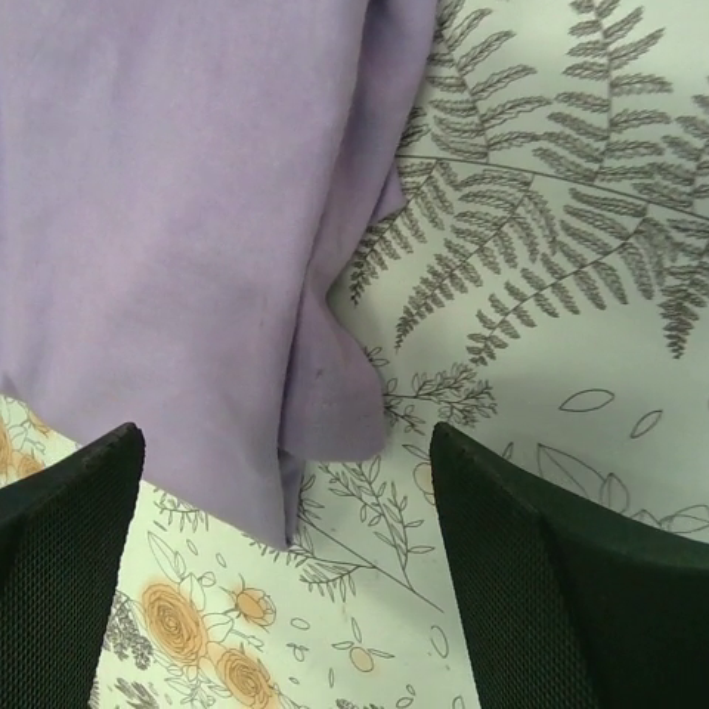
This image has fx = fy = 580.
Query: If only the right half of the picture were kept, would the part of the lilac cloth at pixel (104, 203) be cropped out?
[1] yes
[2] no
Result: [1] yes
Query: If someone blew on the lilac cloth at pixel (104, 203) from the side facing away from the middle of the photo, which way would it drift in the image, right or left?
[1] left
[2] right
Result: [2] right
